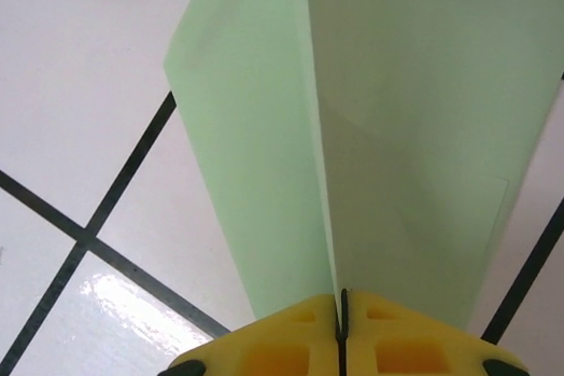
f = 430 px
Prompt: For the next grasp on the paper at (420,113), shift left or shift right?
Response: right

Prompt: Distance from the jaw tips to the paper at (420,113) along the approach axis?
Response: 3.1 centimetres

